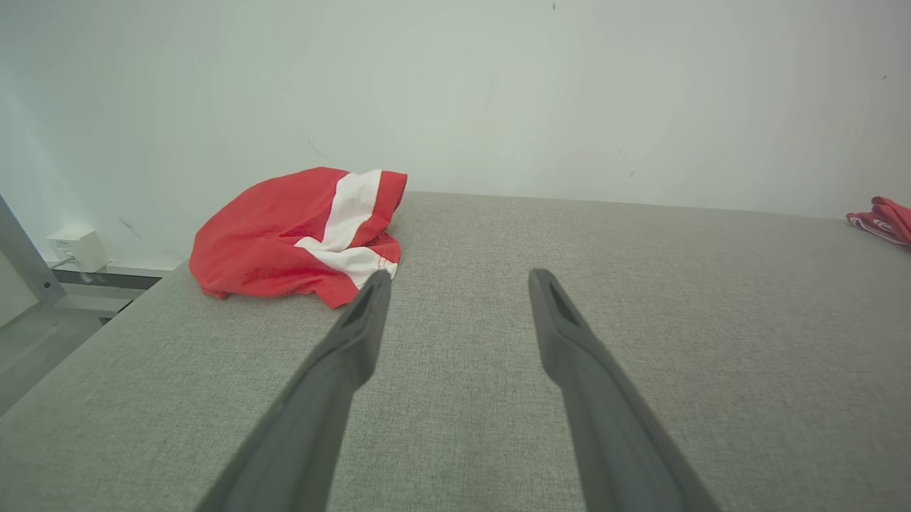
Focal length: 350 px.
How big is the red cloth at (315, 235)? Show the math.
Real span ≈ 19.1 cm
Edges: (203, 226), (397, 242)
Apparent span = √((397 − 203)² + (242 − 226)²) = 195 px
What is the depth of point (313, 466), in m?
0.060
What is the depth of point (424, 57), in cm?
54.4
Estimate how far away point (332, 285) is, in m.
0.268
